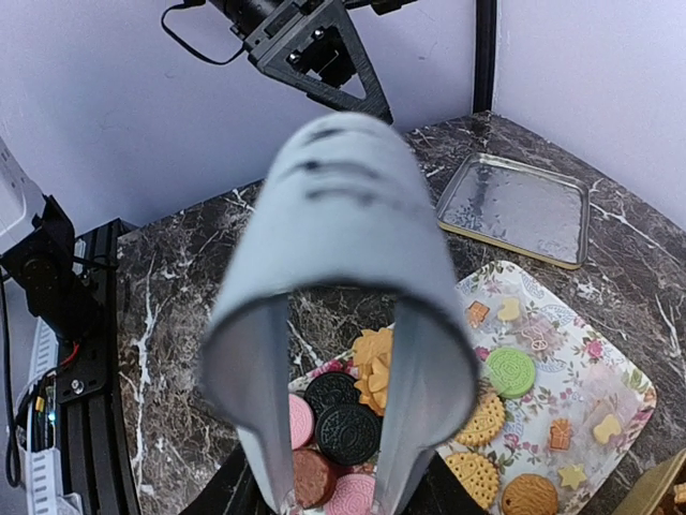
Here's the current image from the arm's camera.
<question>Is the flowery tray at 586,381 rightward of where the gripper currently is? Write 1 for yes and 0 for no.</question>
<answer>1</answer>
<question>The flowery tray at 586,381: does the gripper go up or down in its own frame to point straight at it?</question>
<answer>down</answer>
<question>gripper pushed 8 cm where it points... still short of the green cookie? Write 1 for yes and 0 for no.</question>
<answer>1</answer>
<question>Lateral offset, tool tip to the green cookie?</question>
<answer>14.3 cm to the right</answer>
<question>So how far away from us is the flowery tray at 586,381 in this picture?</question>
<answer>about 24.3 cm</answer>
